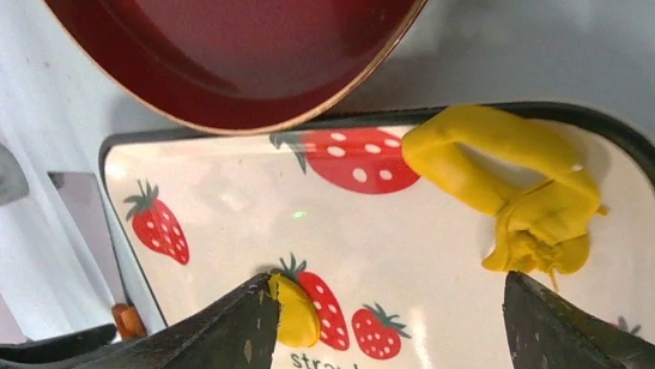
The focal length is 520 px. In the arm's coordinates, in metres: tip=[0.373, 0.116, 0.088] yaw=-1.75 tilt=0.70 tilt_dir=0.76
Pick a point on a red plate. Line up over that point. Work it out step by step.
Red plate: pixel (237, 23)
Where the gripper would land: (481, 205)
Gap right in the picture ≈ -0.132 m
Gap up in the picture ≈ 0.054 m
Picture right, in the arm's axes = (cos(yaw), sin(yaw)) = (cos(-1.75), sin(-1.75)) = (-0.178, -0.984)
Picture up, in the arm's axes = (-sin(yaw), cos(yaw)) = (0.984, -0.178)
Move = gap right × picture right + gap up × picture up = -0.132 × (-0.178, -0.984) + 0.054 × (0.984, -0.178) = (0.077, 0.120) m
Target = tip + move = (0.373, 0.116) + (0.077, 0.120) = (0.450, 0.236) m
Length of the move = √(0.077² + 0.120²) = 0.143 m
Lined up already (within 0.02 m)? 0.143 ≥ 0.02, so no
